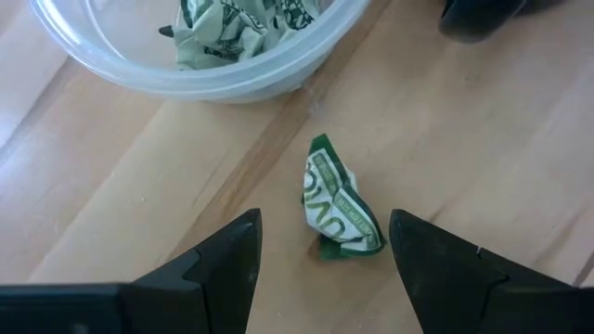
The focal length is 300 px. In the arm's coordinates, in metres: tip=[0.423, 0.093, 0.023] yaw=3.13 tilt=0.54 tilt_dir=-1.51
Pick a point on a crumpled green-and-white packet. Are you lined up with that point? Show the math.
Crumpled green-and-white packet: at (339, 209)
Where the gripper would land: (326, 222)
Offset right in the image ≈ 0.005 m
Offset up in the image ≈ 0.005 m
Image right, in the arm's axes = (cos(yaw), sin(yaw)) = (cos(3.13), sin(3.13)) = (-1.000, 0.012)
Image up, in the arm's axes = (-sin(yaw), cos(yaw)) = (-0.012, -1.000)
Move = offset right × image right + offset up × image up = 0.005 × (-1.000, 0.012) + 0.005 × (-0.012, -1.000) = (-0.005, -0.005) m
New position = tip + move = (0.423, 0.093) + (-0.005, -0.005) = (0.418, 0.088) m
Distance to move = √((-0.005)² + (-0.005)²) = 0.007 m
Lined up (within 0.02 m)? 0.007 < 0.02, so yes
